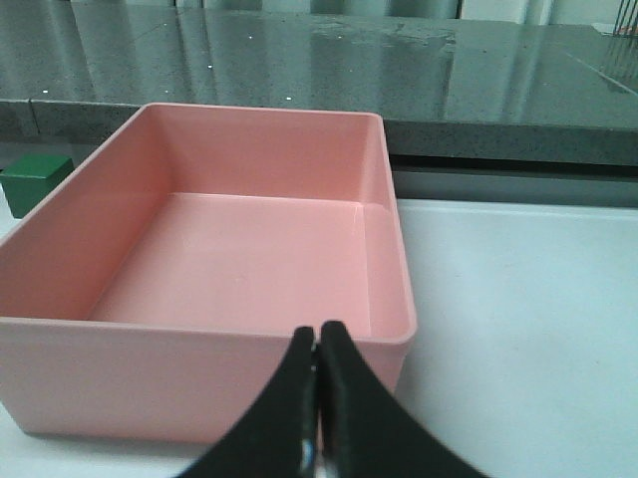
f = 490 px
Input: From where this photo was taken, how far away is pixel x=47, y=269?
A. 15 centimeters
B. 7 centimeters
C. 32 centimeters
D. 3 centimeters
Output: C.
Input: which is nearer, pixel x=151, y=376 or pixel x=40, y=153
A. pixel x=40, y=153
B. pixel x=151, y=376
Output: B.
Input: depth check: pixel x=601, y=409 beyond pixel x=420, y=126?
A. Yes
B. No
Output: B.
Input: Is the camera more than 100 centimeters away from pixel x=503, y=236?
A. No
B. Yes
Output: A.
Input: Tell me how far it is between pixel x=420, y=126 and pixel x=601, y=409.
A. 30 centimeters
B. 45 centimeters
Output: A.
